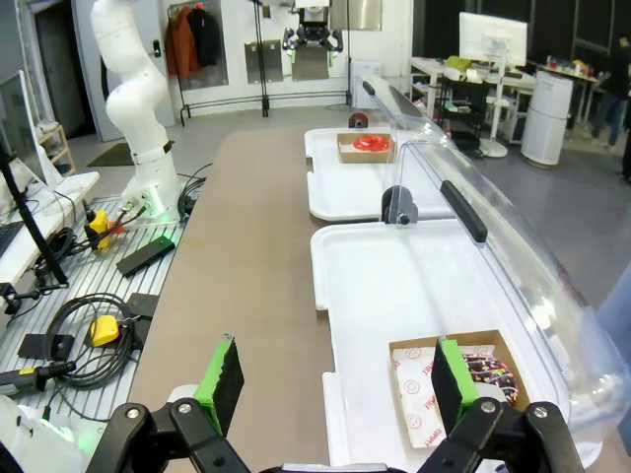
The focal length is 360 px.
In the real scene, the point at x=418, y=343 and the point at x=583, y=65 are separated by 5562 mm, point to point.
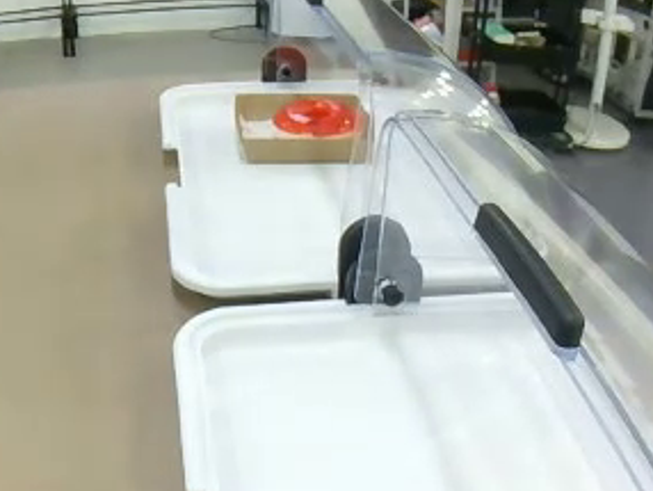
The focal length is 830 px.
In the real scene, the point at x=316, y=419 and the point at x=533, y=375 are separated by 167 mm, point to point.
